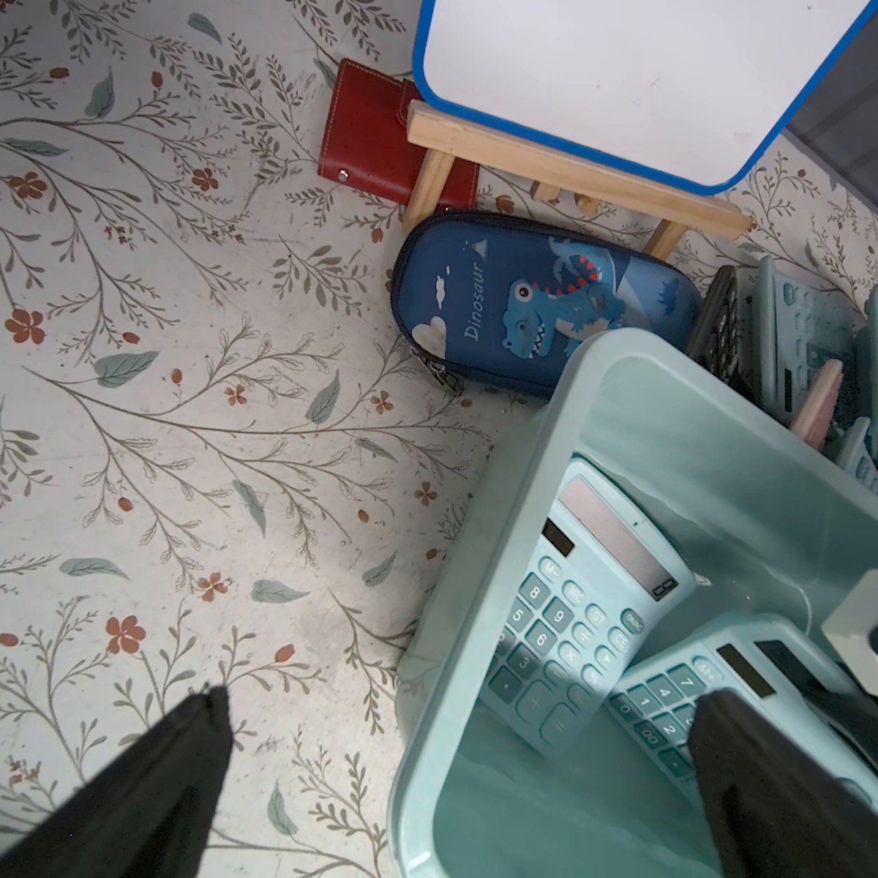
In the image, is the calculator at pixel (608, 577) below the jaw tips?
No.
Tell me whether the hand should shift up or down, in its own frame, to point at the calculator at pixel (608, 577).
In the end effector's frame, the vertical direction toward the calculator at pixel (608, 577) is down.
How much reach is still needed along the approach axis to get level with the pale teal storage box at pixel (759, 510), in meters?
That'd be 0.162 meters.
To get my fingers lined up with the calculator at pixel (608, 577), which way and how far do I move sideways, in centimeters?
That's 9.9 centimeters right.
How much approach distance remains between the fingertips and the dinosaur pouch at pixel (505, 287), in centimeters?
Close to 26.3 centimeters.
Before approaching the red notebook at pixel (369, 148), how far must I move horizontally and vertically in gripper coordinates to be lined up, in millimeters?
In the gripper's frame, pointing the fingers straight at the red notebook at pixel (369, 148) calls for a shift of 54 millimeters left and 101 millimeters up.
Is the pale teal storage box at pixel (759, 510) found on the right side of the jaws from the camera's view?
Yes.
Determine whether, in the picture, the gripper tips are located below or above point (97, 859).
In the picture, the gripper tips are above point (97, 859).
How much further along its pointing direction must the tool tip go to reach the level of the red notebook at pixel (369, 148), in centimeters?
About 30.4 centimeters, forward only.
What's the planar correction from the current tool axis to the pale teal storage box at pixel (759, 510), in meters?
To line the gripper up with the pale teal storage box at pixel (759, 510) in its own frame, it should move 0.168 meters right and 0.067 meters down.
